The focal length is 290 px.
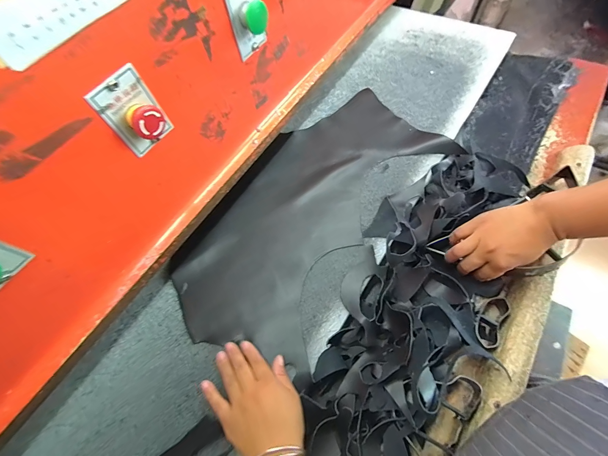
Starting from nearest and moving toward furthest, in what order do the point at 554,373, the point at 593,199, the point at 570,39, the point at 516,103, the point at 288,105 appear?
the point at 593,199 → the point at 288,105 → the point at 516,103 → the point at 554,373 → the point at 570,39

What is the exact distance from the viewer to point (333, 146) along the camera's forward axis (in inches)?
23.57

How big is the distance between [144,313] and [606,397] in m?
0.54

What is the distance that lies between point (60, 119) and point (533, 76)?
0.88m

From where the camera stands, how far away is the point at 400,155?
0.56m

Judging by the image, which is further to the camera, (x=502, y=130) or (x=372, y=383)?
(x=502, y=130)

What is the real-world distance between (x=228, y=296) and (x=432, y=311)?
31.9 cm

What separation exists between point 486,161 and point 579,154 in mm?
142

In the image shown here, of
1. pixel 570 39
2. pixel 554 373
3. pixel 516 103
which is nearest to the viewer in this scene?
pixel 516 103

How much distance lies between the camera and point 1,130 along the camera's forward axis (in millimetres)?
244

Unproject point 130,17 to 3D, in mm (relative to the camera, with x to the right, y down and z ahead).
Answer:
(-173, -210, 285)

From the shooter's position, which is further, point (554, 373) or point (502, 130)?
point (554, 373)

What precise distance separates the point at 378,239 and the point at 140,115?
0.38m

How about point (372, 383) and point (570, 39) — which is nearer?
point (372, 383)

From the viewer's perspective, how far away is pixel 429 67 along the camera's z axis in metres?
0.67

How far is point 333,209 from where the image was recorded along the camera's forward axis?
0.52 metres

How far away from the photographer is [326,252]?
488 millimetres

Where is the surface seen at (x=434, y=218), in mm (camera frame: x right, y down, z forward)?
(219, -15, 477)

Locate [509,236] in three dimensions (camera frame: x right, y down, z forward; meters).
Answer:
(0.268, 0.011, 0.372)

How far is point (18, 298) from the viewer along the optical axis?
33.5 cm

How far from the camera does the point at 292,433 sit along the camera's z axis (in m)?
0.33

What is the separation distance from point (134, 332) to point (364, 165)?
1.629ft

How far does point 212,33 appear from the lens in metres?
0.37
